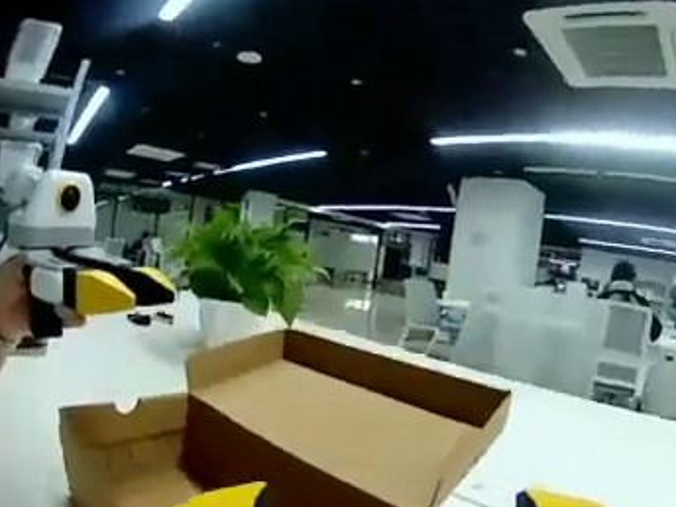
- Need depth of pixel (563,411) from the camera. Measure in metres.
- That's 0.709 m.
- Can you tell if pixel (517,366) is more than 0.5 m away from the camera?
- Yes
- Depth of pixel (171,488) from the viewer (metres)?
- Close to 0.347 m.
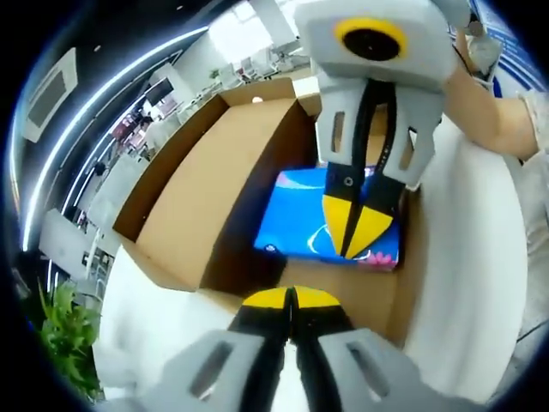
- Need depth of pixel (232,277) from the camera. Measure in metres.
- That's 0.158 m.
- Can you tell if pixel (310,281) is more than 0.1 m away from the camera?
- Yes
- Depth of pixel (206,121) from the viewer (metres)?
- Close to 0.268 m.
